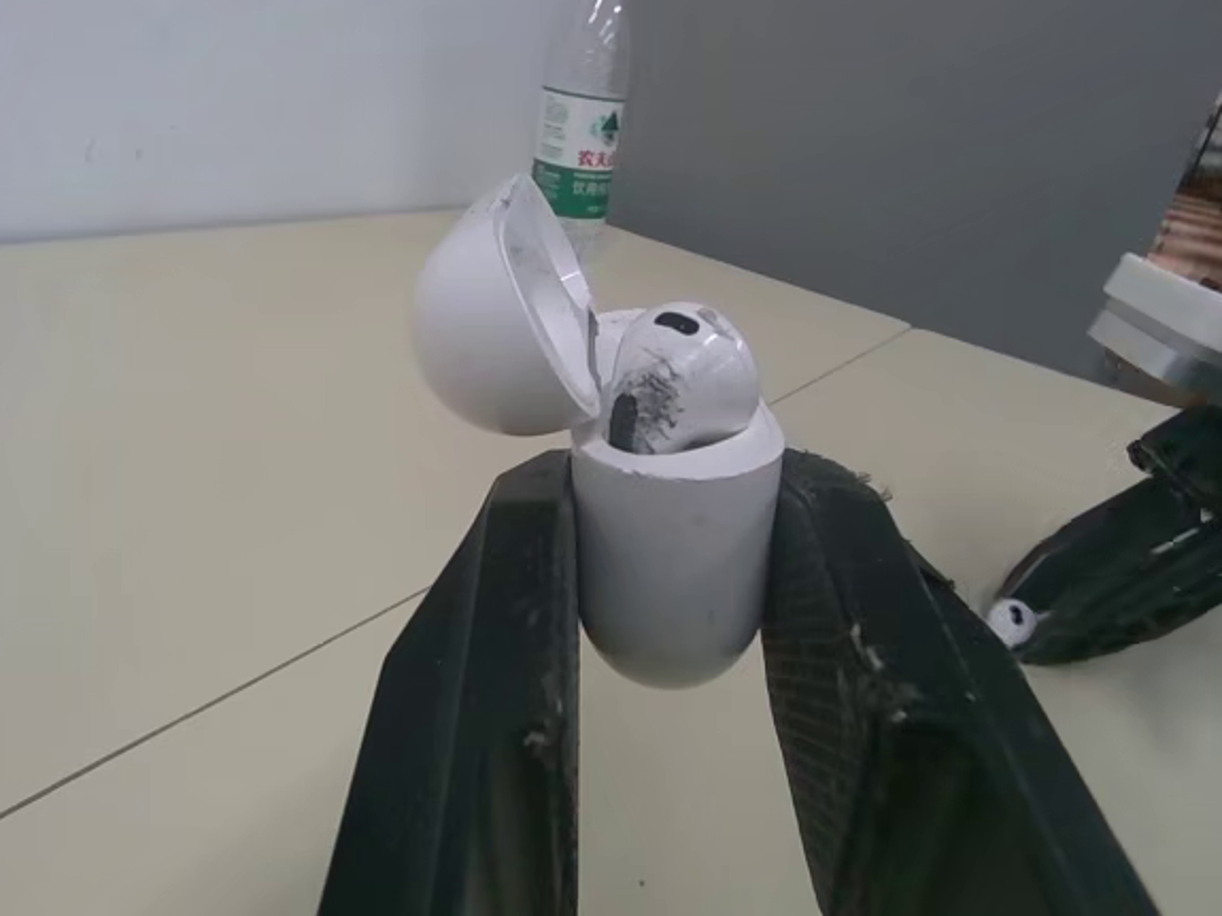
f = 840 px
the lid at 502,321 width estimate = 0.7 inches
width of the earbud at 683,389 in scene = 0.5 inches
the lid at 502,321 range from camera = 2.9 inches
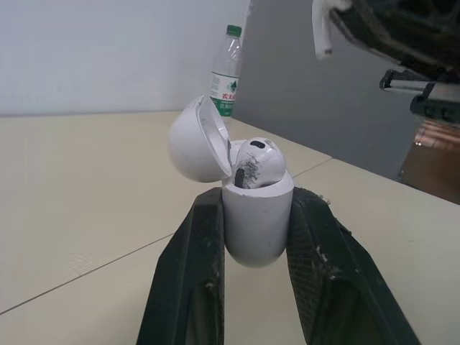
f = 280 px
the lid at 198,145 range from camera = 2.8 inches
